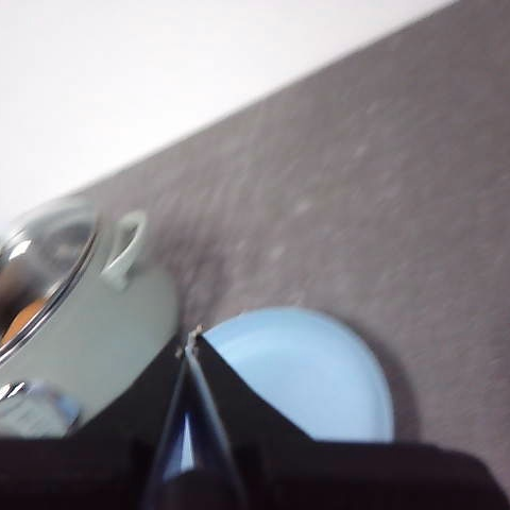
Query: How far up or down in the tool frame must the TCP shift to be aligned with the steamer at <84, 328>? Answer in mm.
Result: Go 111mm down.
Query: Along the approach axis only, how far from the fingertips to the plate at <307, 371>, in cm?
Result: 17.4cm.
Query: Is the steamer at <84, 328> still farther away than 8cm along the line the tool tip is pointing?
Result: Yes
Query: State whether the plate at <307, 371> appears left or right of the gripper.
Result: I'd say right.
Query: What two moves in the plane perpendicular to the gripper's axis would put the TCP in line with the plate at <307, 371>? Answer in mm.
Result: Shift 86mm right and 130mm down.
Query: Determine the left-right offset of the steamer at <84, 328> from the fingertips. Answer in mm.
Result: 78mm left, roughly.
